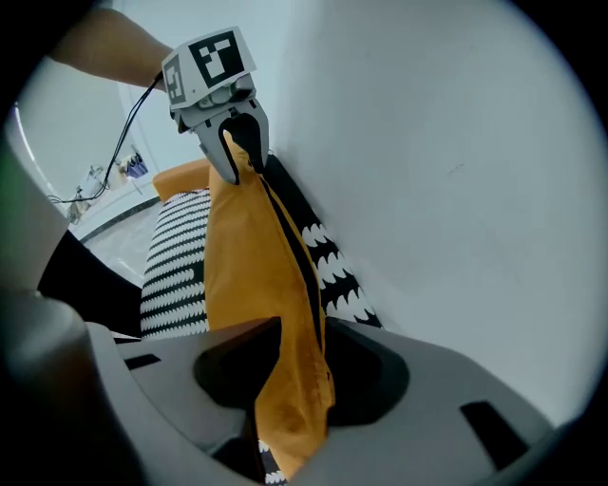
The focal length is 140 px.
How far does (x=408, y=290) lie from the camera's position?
0.128 meters

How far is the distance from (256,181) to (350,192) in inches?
5.28

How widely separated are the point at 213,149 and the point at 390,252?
24.3 cm

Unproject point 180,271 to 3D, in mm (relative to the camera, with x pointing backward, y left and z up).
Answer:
(-430, 468, -92)

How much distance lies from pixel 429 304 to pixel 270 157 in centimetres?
51.7

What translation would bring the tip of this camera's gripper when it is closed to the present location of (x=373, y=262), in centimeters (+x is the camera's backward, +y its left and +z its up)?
(-6.3, -9.3, 3.3)

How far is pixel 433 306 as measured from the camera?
102 mm

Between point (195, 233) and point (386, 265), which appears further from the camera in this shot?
point (195, 233)

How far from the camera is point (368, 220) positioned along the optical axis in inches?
6.60

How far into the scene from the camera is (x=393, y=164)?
0.119 m

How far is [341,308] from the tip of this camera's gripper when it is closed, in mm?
84

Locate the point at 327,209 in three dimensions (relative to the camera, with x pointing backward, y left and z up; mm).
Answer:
(-242, -38, 64)

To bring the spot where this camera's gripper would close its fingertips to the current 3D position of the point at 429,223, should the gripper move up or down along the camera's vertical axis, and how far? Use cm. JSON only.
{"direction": "up", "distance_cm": 7.3}

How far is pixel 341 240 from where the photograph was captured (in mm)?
219

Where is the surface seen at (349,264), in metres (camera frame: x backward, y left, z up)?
(-0.209, -0.065, -0.027)

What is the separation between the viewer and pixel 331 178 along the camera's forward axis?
0.717 feet

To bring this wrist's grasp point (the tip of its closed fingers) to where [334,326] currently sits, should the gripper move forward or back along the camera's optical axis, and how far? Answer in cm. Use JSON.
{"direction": "back", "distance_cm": 2.6}

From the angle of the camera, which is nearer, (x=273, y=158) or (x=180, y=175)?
(x=273, y=158)

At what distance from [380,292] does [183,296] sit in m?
0.563

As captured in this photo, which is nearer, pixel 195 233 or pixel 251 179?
pixel 251 179

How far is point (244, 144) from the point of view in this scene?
0.185 m

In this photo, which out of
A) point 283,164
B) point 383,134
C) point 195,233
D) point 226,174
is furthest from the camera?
point 195,233

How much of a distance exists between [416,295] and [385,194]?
111 millimetres

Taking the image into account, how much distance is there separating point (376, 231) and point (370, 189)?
0.050 m

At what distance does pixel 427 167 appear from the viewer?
9.0cm

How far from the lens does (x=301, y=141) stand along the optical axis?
27.7 cm

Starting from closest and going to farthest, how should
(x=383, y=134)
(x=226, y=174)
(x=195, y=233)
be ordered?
(x=383, y=134)
(x=226, y=174)
(x=195, y=233)
